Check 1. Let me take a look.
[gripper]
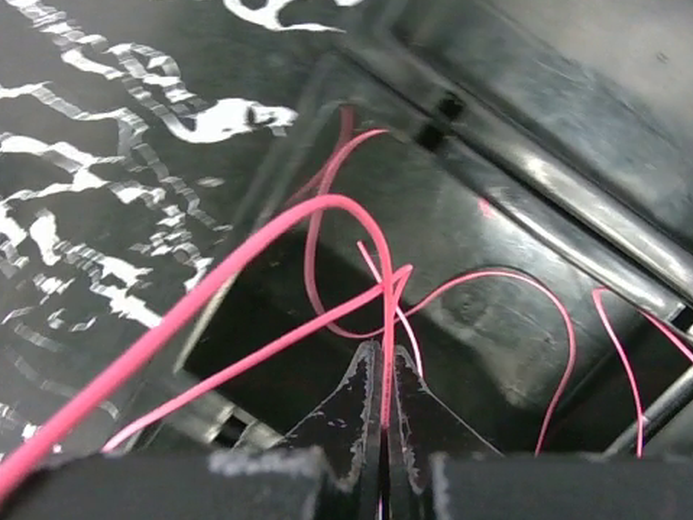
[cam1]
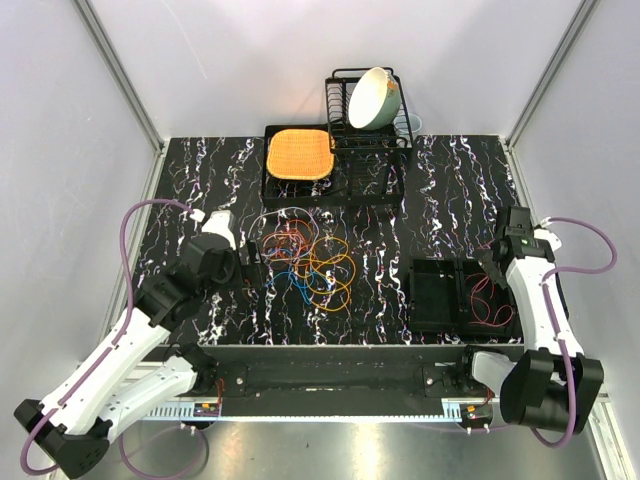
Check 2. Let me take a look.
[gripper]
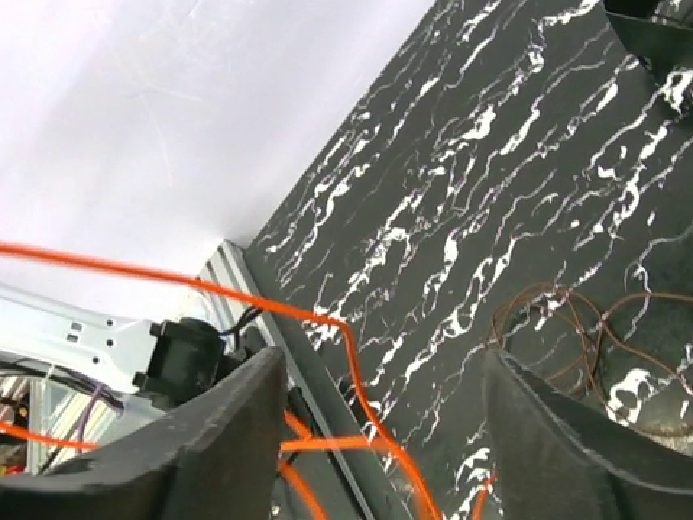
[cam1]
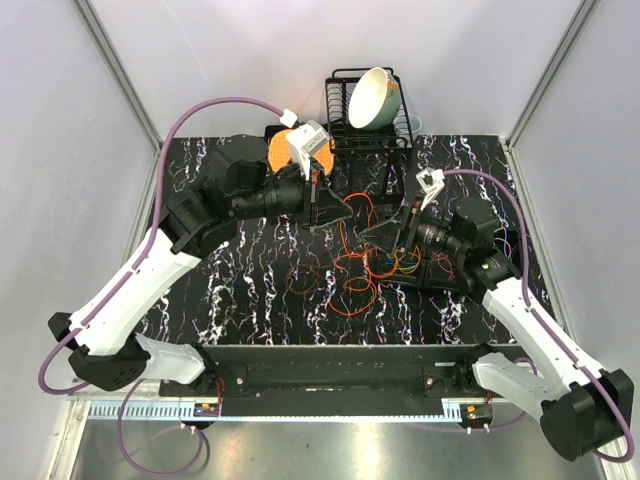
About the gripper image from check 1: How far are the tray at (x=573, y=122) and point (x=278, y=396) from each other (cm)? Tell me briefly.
roughly 15.5 cm

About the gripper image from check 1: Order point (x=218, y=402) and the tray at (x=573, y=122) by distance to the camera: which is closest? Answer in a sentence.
Pretty sure it's point (x=218, y=402).

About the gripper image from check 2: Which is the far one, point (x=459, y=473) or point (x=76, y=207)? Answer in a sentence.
It's point (x=76, y=207).

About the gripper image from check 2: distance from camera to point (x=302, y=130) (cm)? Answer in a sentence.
It's about 83.1 cm away.

